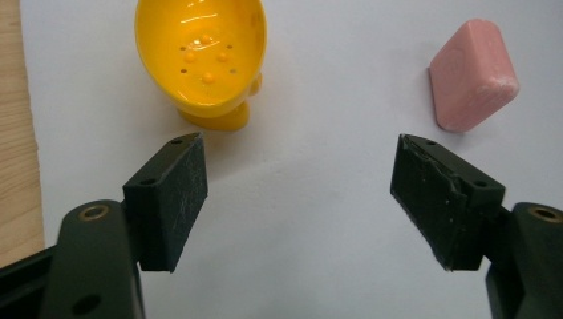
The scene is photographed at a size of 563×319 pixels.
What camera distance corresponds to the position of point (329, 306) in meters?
0.155

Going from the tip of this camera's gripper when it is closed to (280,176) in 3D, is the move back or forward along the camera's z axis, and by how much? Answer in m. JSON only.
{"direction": "forward", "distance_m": 0.080}

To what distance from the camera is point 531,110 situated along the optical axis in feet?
0.861

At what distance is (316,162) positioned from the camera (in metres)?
0.197

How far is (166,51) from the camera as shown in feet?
0.608

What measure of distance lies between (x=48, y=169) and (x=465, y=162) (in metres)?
0.206

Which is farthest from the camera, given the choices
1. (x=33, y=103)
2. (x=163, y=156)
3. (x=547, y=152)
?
(x=547, y=152)

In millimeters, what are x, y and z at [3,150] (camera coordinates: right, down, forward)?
(-178, -6, 183)

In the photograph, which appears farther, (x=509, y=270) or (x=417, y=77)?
(x=417, y=77)

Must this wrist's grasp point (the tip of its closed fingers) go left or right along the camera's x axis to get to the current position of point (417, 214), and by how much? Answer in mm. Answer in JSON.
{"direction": "right", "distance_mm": 40}

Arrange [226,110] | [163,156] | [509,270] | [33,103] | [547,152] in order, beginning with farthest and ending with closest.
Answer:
[547,152] → [33,103] → [226,110] → [163,156] → [509,270]

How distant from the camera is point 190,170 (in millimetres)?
95

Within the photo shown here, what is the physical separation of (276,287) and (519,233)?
0.393ft

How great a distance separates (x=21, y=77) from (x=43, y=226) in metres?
0.124

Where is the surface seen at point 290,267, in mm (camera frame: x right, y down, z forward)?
(5, 60, 161)

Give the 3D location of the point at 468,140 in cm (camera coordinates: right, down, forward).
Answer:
(15.1, -1.6, 23.1)

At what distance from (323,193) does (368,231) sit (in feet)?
0.120

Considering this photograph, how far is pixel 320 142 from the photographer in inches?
8.08

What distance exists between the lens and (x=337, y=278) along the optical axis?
163 mm

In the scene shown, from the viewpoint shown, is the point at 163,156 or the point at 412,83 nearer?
the point at 163,156

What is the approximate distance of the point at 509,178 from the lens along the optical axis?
22.0cm

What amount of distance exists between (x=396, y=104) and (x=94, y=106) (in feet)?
0.733

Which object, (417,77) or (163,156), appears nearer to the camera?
(163,156)

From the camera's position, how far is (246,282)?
15.4 centimetres

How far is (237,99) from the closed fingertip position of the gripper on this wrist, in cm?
5.4

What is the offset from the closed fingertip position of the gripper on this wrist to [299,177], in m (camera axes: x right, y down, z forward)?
(0.007, 0.016, 0.082)

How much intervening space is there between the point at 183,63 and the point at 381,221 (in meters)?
0.164
